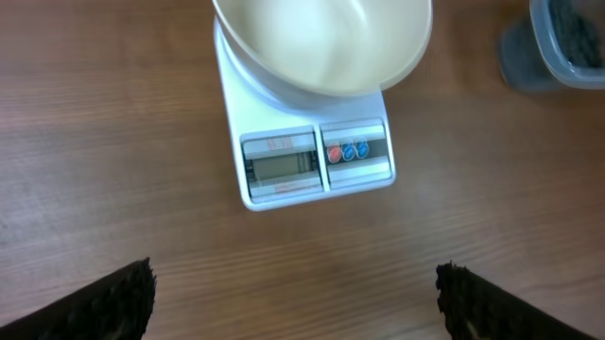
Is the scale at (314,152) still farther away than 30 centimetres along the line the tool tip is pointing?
No
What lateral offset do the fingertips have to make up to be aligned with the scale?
Should be 1.0 centimetres to the right.
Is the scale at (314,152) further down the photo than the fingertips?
No.
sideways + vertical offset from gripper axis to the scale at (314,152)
It's 1.0 centimetres to the right and 3.5 centimetres down.
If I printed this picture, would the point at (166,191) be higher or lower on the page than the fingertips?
The point at (166,191) is higher in the picture.
